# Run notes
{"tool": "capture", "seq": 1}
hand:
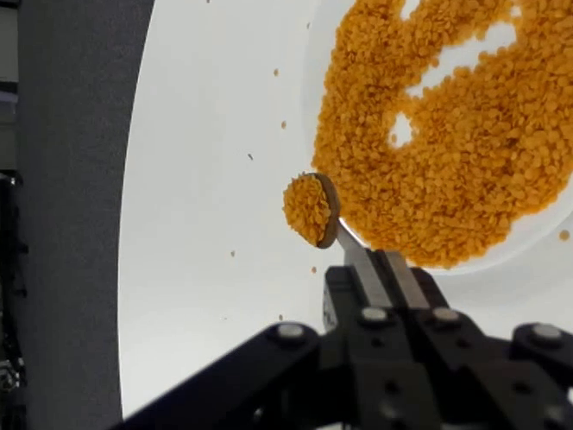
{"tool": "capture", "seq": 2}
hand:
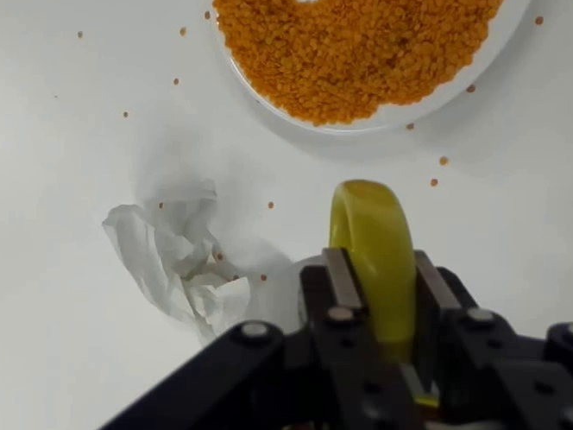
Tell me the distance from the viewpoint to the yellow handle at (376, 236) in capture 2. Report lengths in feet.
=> Looks like 0.5 ft.
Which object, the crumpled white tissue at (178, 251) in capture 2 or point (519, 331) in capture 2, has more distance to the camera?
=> The crumpled white tissue at (178, 251) in capture 2 is farther.
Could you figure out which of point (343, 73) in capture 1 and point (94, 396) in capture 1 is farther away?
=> Point (94, 396) in capture 1, it's more distant.
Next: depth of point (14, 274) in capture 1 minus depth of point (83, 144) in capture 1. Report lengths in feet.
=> Roughly 4.2 ft farther from the camera.
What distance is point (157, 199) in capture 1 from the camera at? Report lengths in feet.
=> The depth is 1.9 ft.
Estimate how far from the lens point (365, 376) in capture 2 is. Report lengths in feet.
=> It's 0.3 ft away.
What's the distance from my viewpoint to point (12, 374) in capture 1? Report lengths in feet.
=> 14.0 ft, roughly.
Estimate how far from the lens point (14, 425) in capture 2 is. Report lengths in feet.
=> I'd say 1.9 ft.
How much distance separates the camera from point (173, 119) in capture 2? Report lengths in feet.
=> 1.4 ft.
